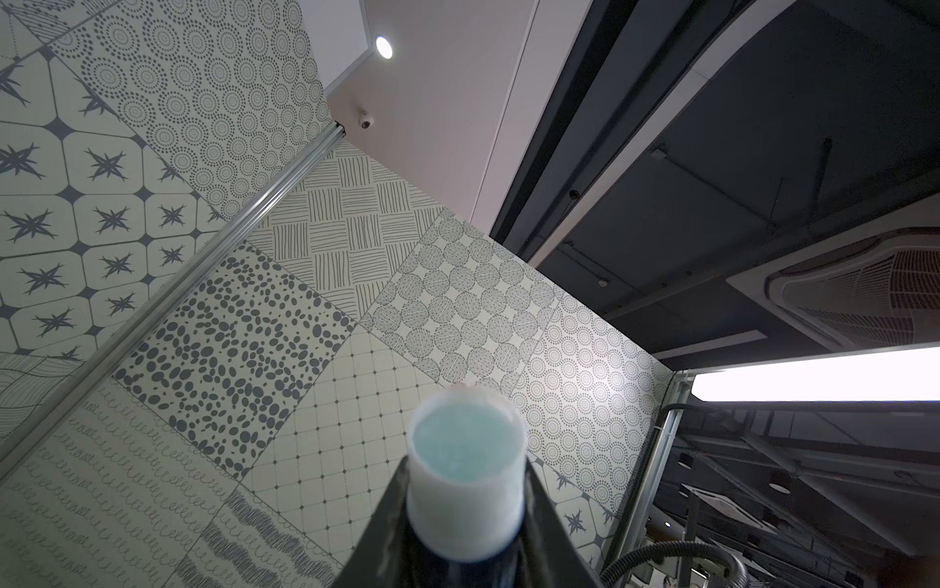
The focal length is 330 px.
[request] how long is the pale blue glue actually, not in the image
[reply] approximately 21 mm
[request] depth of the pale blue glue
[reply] approximately 66 mm
